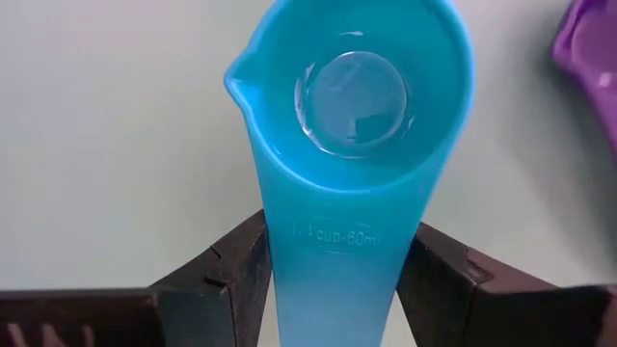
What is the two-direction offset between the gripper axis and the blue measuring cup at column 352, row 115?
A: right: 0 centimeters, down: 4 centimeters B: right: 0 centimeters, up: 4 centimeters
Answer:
B
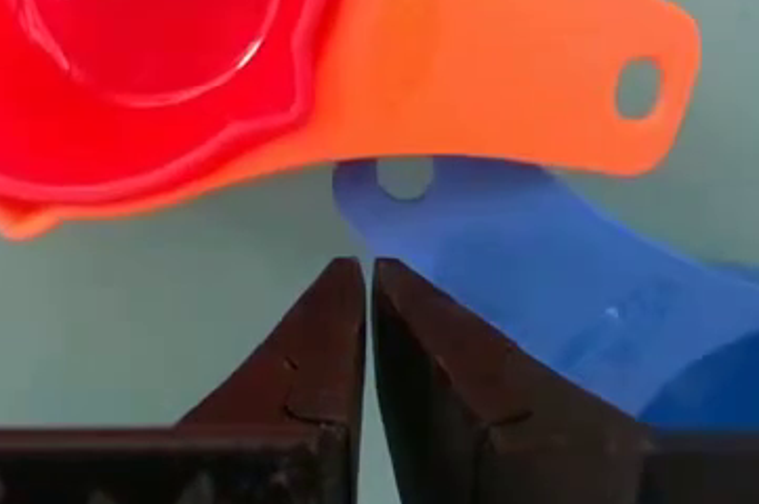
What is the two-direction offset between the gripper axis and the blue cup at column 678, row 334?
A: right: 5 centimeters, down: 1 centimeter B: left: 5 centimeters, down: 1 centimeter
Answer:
A
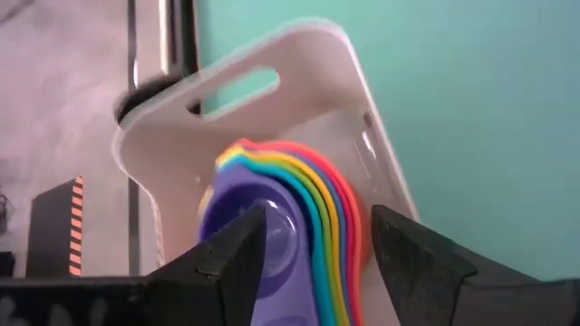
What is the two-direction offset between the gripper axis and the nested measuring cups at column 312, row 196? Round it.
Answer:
Left: 0 centimeters, up: 1 centimeter.
